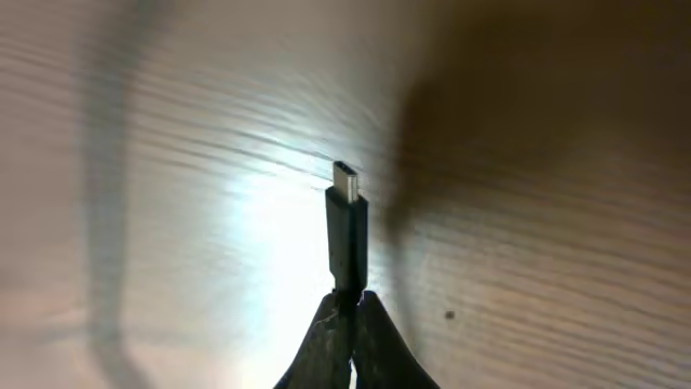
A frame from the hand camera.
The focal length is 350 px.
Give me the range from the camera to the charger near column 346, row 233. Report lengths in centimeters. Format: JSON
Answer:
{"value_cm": 8.3}
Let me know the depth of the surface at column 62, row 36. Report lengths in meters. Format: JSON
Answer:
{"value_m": 0.103}
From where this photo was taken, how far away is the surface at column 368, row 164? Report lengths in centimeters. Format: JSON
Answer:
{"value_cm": 10.4}
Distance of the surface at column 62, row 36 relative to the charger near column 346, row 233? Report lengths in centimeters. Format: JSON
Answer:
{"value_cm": 10.4}
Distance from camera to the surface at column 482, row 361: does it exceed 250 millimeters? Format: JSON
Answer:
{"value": false}
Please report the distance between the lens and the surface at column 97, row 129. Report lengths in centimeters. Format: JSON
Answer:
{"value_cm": 11.4}
